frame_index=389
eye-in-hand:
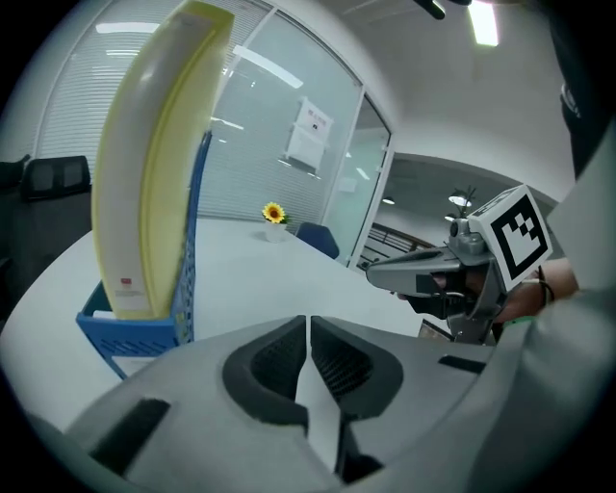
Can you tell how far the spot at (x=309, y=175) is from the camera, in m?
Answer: It's 1.11 m away.
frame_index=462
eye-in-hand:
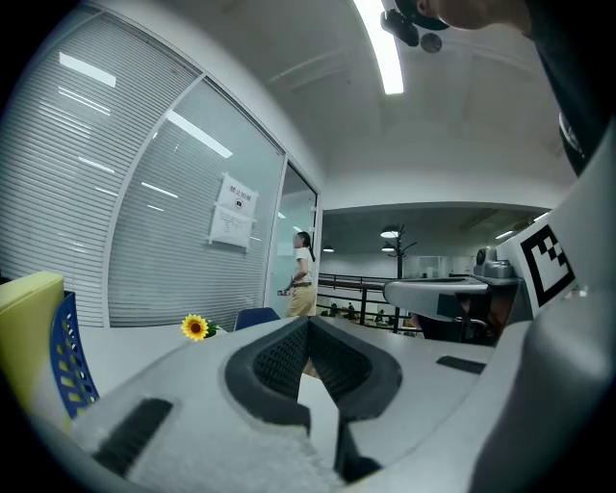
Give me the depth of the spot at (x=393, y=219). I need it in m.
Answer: Close to 3.38 m.
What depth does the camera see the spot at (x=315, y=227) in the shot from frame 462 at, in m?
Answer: The spot at (x=315, y=227) in the shot from frame 462 sits about 2.26 m away.
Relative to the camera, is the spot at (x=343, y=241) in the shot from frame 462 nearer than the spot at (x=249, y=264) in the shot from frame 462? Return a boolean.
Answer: false
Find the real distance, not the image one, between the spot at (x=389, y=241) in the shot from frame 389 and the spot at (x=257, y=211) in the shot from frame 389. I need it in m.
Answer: About 3.96 m.
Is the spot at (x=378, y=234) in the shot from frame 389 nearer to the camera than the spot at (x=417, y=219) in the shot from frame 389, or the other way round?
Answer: The spot at (x=417, y=219) in the shot from frame 389 is closer.
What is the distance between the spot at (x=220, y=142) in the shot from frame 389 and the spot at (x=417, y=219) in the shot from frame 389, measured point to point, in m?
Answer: The distance is about 4.42 m.
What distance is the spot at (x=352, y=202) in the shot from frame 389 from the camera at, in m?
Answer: The camera is 1.75 m from the spot at (x=352, y=202) in the shot from frame 389.
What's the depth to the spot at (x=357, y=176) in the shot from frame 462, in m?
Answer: Somewhere near 2.34 m.
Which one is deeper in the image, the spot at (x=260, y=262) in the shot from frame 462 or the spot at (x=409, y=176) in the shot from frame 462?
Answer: The spot at (x=409, y=176) in the shot from frame 462, by depth.
